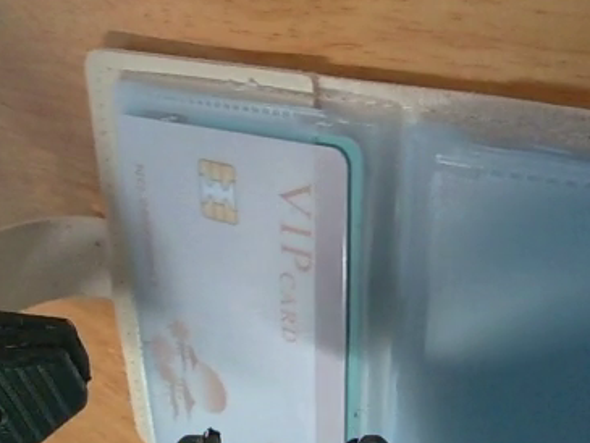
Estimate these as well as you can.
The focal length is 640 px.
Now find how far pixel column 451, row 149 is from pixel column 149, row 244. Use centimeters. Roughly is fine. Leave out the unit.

7

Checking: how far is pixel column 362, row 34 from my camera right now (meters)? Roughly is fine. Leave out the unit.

0.10

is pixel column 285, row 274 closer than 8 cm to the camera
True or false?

False.

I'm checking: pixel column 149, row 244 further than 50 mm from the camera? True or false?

True.

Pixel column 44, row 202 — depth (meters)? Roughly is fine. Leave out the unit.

0.17

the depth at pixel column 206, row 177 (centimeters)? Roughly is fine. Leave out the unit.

12

